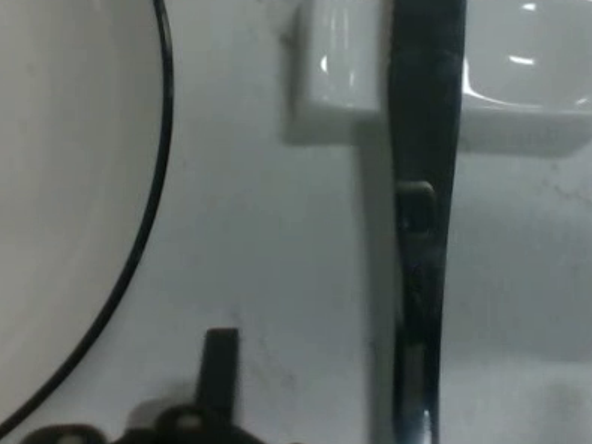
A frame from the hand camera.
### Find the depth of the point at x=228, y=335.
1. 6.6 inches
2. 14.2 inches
1.

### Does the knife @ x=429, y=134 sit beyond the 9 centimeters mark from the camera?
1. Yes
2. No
1.

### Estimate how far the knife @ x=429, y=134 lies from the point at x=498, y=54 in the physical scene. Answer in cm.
2.3 centimeters

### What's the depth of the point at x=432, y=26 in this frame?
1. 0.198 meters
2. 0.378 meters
1.

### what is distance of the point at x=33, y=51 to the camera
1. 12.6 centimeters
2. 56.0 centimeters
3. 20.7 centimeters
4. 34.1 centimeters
3.

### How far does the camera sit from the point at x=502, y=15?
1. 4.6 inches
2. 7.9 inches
2.

